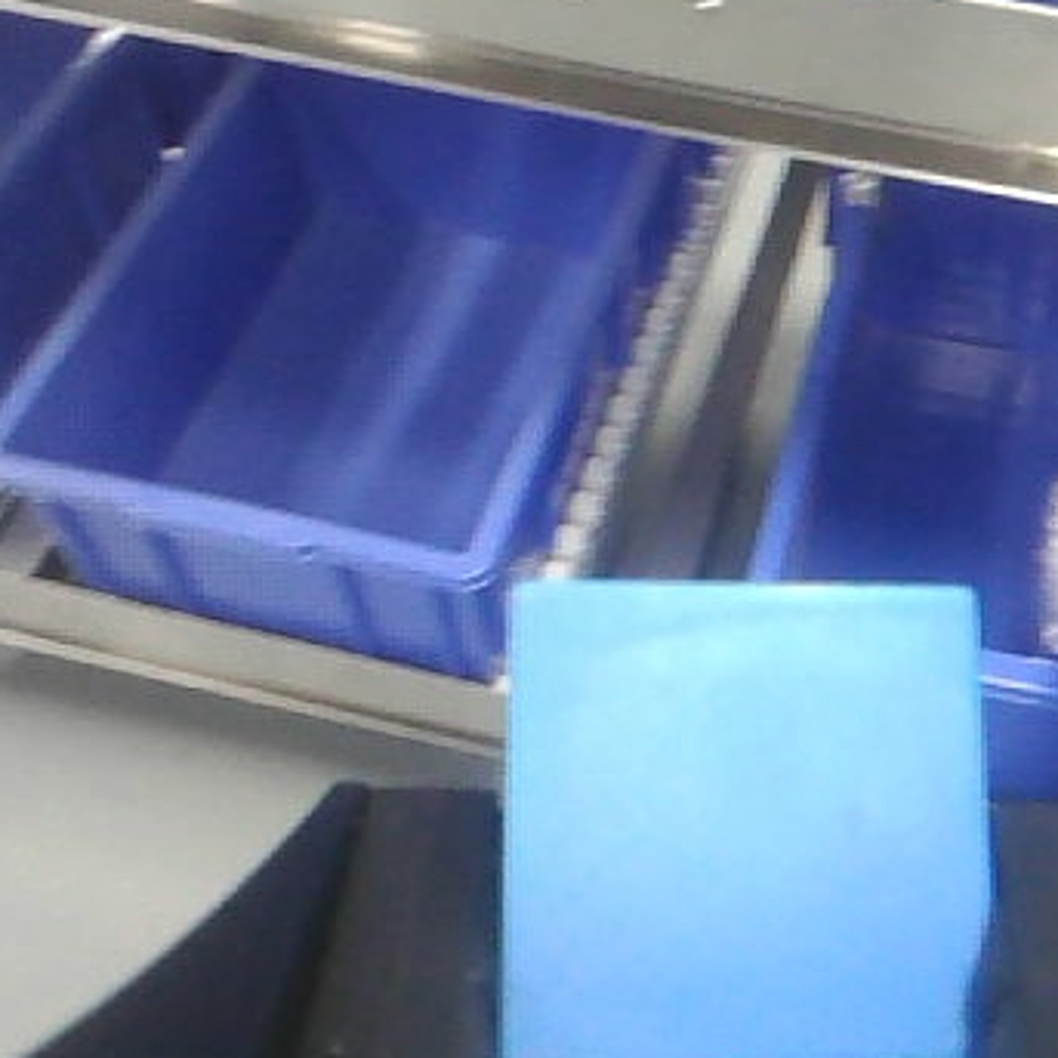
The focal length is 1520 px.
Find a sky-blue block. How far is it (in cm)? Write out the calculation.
Pixel: (748, 852)
Edges: (507, 829), (985, 829)
Size in the image = 985 - 507 = 478 px
Physical size ~ 3.6 cm
Depth = focal length * physical size / size in the image = 1520 * 3.6 / 478 = 11.4 cm
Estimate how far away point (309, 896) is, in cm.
10.2
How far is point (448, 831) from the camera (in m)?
0.115
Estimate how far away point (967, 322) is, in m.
1.263
